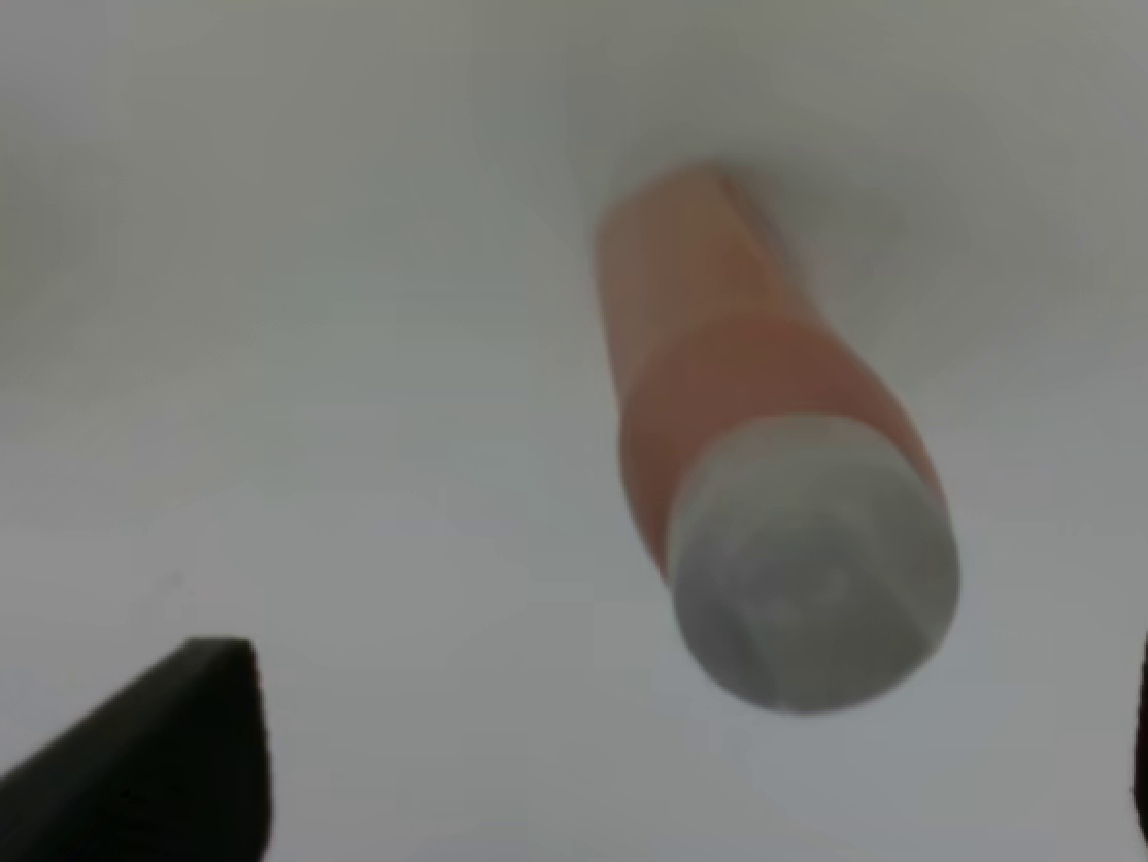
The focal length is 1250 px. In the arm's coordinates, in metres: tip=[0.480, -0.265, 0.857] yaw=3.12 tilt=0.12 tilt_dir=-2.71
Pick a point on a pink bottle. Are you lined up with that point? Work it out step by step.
Pink bottle: at (773, 475)
Where the gripper would land: (578, 296)
Offset right in the picture ≈ 0.013 m
Offset up in the picture ≈ 0.011 m (measured parallel to the ground, though from here the point appears below the landing spot)
Picture right, in the arm's axes = (cos(yaw), sin(yaw)) = (cos(3.12), sin(3.12)) = (-1.000, 0.022)
Picture up, in the arm's axes = (-sin(yaw), cos(yaw)) = (-0.022, -1.000)
Move = offset right · picture right + offset up · picture up = 0.013 · (-1.000, 0.022) + 0.011 · (-0.022, -1.000) = (-0.013, -0.011) m
New position = tip + move = (0.480, -0.265) + (-0.013, -0.011) = (0.467, -0.276) m
Length of the move = √((-0.013)² + (-0.011)²) = 0.017 m
Lined up (within 0.02 m)? 0.017 < 0.02, so yes
